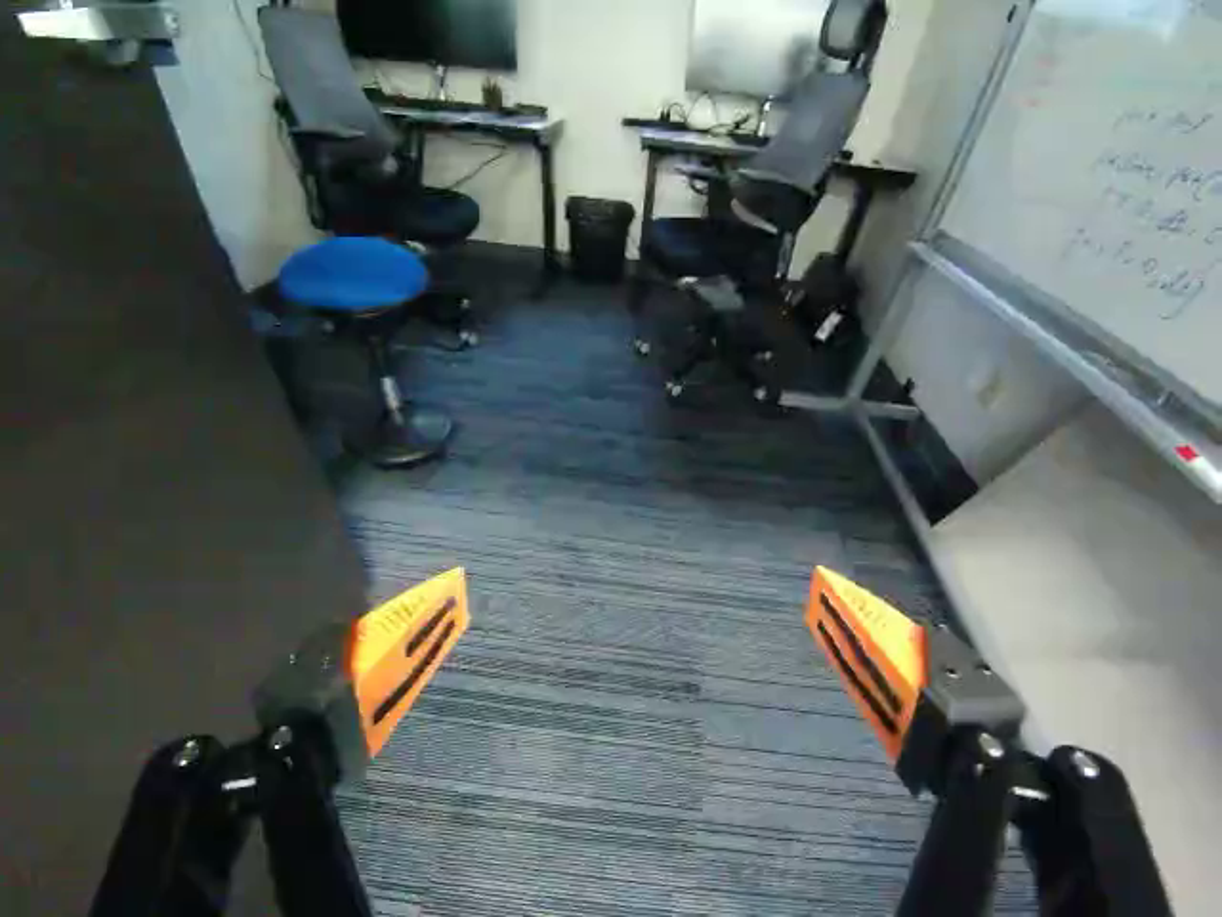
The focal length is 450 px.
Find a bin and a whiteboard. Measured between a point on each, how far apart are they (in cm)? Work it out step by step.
Bin: pixel (600, 237), depth ≈ 252.5 cm
Whiteboard: pixel (1129, 190), depth ≈ 75.4 cm
Gap across the image ≈ 131.8 cm
Depth gap = 252.5 - 75.4 = 177.1 cm
Total distance = √(gap across the image² + depth gap²) = √(131.8² + 177.1²) = 220.8 cm
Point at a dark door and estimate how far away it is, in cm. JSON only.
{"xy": [155, 480], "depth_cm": 46.8}
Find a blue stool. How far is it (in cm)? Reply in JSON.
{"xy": [354, 276], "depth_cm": 106.6}
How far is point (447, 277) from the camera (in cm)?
254.2
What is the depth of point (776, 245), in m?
1.50
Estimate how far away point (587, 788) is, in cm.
82.4
